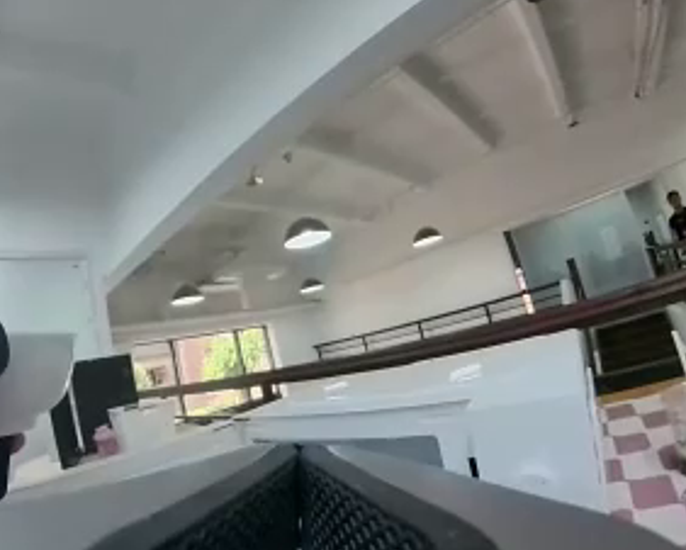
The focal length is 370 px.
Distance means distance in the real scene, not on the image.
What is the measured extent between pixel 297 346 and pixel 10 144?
5.071 m

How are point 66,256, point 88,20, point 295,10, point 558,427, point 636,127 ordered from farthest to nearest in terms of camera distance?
point 636,127 > point 66,256 > point 88,20 > point 295,10 > point 558,427

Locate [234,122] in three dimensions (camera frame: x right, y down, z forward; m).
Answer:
(-0.640, -0.914, 2.031)

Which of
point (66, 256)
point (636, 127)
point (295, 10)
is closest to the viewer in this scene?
point (295, 10)

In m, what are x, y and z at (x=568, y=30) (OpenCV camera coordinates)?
(2.880, -2.973, 3.728)

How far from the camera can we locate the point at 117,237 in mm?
3251

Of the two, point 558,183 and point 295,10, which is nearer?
point 295,10

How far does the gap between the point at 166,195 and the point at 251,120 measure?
3.588ft

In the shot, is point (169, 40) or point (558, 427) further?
point (169, 40)

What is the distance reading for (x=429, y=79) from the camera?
14.296 feet

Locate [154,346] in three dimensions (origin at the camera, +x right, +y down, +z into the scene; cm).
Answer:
(-304.0, 120.4, 547.4)

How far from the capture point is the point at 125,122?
3.095 metres

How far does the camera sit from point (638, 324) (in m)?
4.818

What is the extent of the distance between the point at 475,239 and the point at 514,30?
11.565ft

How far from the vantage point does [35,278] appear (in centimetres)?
292.9

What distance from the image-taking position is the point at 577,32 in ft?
12.414

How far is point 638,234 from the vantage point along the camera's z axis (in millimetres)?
5315

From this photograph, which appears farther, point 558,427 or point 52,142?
point 52,142

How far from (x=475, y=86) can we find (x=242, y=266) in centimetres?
466.6

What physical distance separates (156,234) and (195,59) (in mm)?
1446

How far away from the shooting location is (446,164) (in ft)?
22.187

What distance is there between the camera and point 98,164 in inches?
141.08

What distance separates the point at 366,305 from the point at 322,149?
10.167 feet
